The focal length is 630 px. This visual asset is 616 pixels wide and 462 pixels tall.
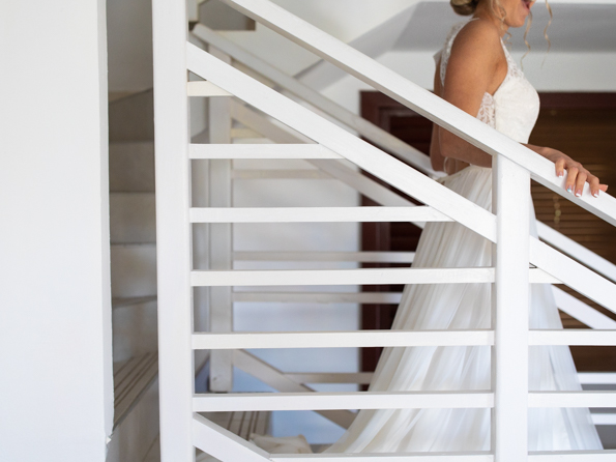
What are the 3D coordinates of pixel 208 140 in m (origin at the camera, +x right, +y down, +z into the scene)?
(-0.40, -0.36, 2.52)

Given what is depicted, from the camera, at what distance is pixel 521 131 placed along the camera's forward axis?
1630mm

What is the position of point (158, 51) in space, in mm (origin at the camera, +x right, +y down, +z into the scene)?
(-292, -352, 1227)

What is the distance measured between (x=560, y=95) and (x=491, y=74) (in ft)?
6.54

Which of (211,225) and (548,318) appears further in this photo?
(211,225)

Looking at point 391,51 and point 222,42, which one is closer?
point 222,42

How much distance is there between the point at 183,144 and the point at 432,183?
1.61 feet

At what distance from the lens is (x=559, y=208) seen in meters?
4.50

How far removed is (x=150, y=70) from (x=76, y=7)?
1.93 meters

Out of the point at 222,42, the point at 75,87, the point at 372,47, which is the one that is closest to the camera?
the point at 75,87

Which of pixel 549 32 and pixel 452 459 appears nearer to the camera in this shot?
pixel 452 459

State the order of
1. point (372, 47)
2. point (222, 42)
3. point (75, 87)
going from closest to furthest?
point (75, 87)
point (222, 42)
point (372, 47)

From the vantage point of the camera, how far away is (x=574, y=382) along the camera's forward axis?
1611mm

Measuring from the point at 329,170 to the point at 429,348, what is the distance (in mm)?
858

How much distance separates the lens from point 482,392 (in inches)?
48.3

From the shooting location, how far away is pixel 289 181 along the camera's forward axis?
327 centimetres

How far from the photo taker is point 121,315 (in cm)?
204

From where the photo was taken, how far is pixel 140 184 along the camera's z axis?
2502 millimetres

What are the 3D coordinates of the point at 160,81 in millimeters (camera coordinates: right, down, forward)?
(-288, -293, 1226)

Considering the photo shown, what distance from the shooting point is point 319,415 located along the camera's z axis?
3.20 meters

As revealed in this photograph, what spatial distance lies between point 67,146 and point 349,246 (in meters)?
2.16

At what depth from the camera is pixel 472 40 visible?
1.55 metres

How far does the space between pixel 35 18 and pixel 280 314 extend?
2.24 meters
